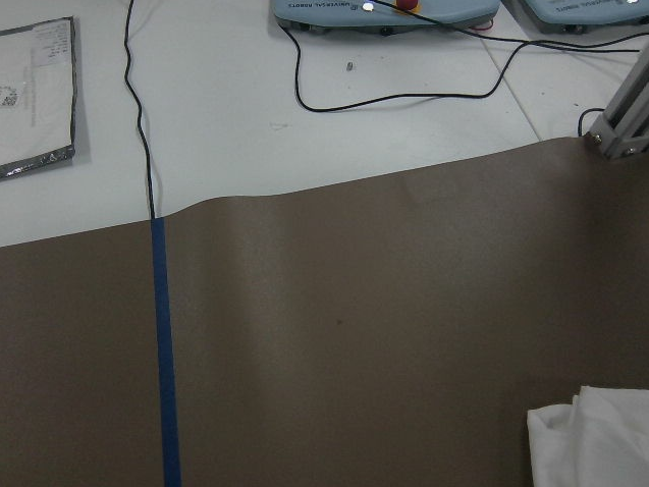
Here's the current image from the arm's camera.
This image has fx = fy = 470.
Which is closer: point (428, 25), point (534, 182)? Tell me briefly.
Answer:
Going with point (534, 182).
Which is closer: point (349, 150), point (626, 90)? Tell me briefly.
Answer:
Going with point (626, 90).
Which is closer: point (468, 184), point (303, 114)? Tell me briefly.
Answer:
Going with point (468, 184).
